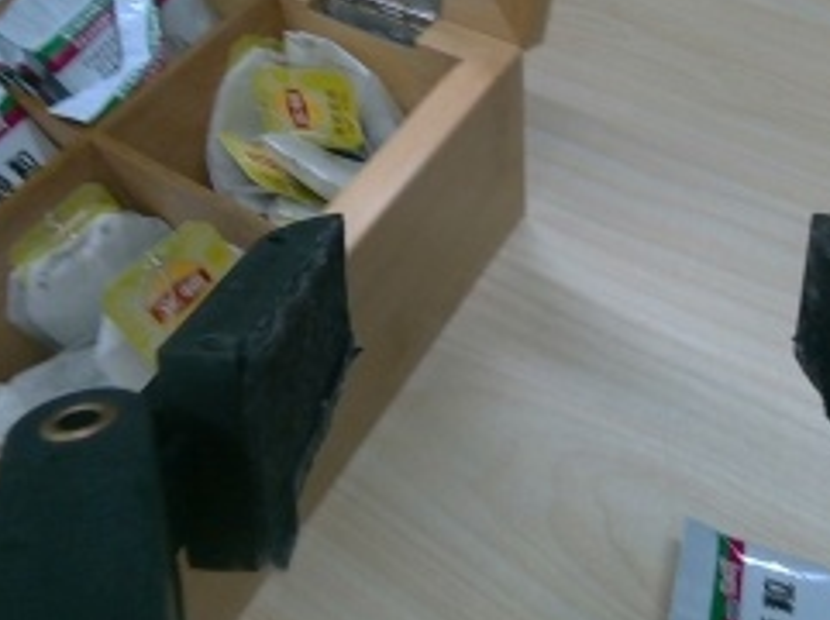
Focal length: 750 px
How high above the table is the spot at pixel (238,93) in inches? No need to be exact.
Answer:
2 in
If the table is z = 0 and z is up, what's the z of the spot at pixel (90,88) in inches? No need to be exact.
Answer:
3 in
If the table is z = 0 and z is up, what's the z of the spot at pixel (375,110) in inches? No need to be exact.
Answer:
2 in
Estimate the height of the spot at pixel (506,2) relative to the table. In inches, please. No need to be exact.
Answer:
3 in
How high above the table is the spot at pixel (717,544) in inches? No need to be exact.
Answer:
0 in
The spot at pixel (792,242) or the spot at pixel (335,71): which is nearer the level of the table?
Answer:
The spot at pixel (792,242)
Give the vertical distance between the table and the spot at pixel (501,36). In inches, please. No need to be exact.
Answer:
3 in
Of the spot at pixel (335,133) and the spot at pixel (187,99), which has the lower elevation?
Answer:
The spot at pixel (335,133)
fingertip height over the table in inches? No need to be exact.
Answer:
5 in
